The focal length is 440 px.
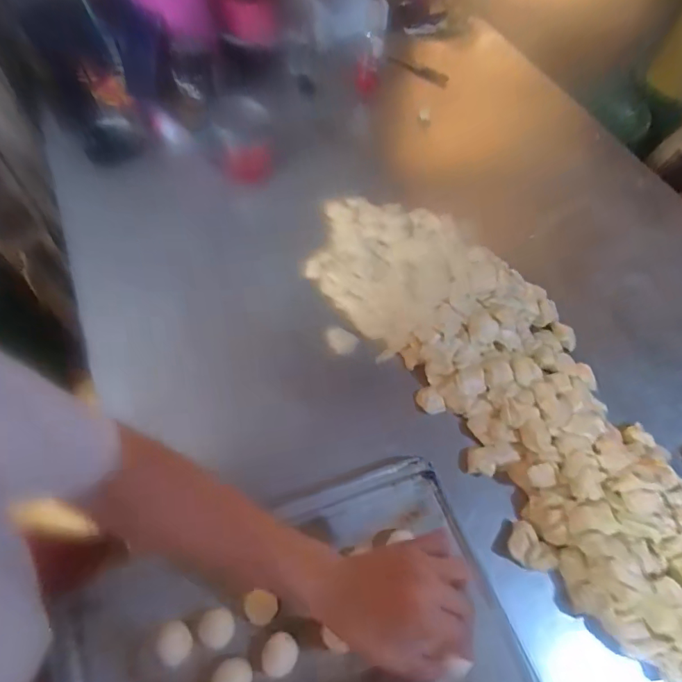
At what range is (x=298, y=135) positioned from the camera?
1.147 m

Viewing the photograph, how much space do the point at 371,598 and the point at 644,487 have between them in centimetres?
36.6

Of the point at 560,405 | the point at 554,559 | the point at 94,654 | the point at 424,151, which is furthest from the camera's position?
the point at 424,151

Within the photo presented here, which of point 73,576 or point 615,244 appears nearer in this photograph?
point 73,576

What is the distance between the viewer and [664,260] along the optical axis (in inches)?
33.00

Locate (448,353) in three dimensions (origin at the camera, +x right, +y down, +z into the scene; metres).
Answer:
(0.155, 0.018, 0.635)

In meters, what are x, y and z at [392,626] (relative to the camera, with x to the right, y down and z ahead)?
(0.042, 0.235, 0.361)

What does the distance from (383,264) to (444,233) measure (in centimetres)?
11.2

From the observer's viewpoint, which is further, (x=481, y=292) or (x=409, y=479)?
(x=481, y=292)

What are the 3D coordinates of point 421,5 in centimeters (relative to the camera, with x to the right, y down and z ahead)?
(21.1, -87.5, 114.6)

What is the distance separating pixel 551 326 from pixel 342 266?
354mm

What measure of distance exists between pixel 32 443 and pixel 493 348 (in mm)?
585

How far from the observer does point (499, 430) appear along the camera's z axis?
62.0cm

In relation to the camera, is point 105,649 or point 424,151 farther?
point 424,151

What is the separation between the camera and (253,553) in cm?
40.4

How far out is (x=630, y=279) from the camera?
0.845 m

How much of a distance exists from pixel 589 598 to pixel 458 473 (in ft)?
0.662

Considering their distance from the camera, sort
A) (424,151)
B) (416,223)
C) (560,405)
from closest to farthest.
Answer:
(560,405) < (416,223) < (424,151)

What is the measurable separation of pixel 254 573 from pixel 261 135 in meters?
1.051

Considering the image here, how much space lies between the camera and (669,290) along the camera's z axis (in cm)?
82.6

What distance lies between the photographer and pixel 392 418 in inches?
26.82

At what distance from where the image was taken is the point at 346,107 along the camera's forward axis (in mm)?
1108

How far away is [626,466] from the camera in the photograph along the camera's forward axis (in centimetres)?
55.5
